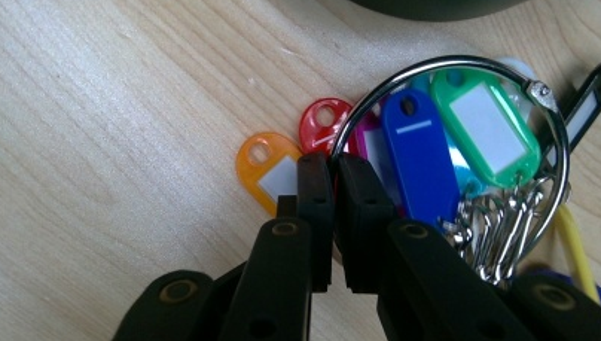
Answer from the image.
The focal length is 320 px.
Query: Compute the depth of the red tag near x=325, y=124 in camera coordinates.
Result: 11.0 centimeters
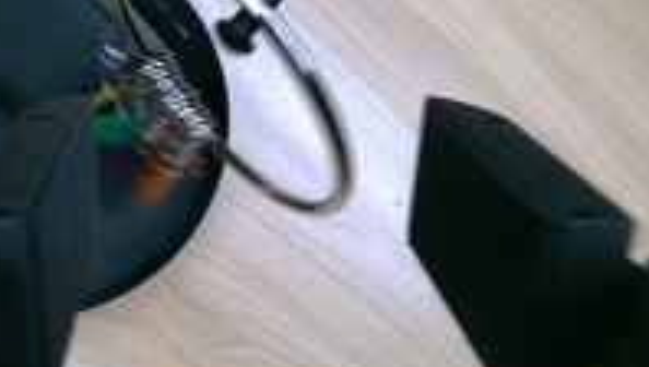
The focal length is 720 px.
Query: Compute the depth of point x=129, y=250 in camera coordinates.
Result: 28.4 centimeters
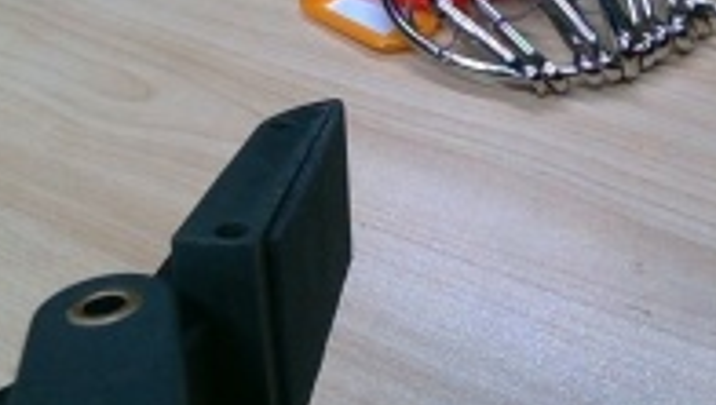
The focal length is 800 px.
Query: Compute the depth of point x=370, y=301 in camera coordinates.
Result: 15.9 centimeters
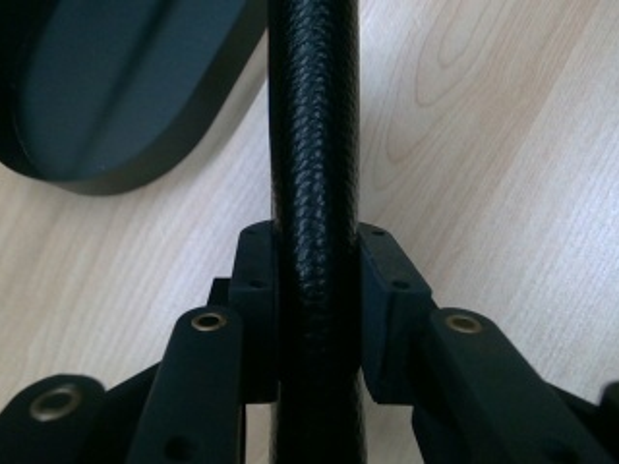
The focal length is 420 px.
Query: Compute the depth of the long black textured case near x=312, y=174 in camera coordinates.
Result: 8.9 centimeters
